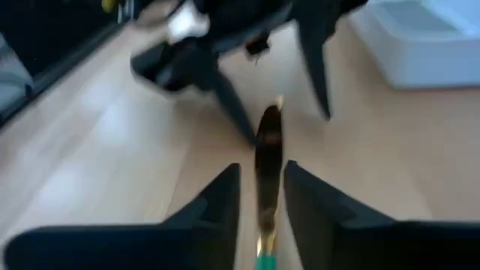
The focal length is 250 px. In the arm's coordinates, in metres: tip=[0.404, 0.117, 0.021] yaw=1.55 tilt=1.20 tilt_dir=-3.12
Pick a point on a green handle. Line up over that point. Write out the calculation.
Green handle: at (265, 259)
Spot straight below the gripper: (265, 216)
Gap right in the picture ≈ -0.002 m
Gap up in the picture ≈ -0.022 m
Picture right, in the arm's axes = (cos(yaw), sin(yaw)) = (cos(1.55), sin(1.55)) = (0.021, 1.000)
Picture up, in the arm's axes = (-sin(yaw), cos(yaw)) = (-1.000, 0.021)
Move = gap right · picture right + gap up · picture up = -0.002 · (0.021, 1.000) + (-0.022) · (-1.000, 0.021) = (0.022, -0.002) m
Goal = tip + move = (0.404, 0.117) + (0.022, -0.002) = (0.426, 0.115) m
Distance to move = √(0.022² + (-0.002)²) = 0.022 m
Already lined up (within 0.02 m)? 0.022 ≥ 0.02, so no
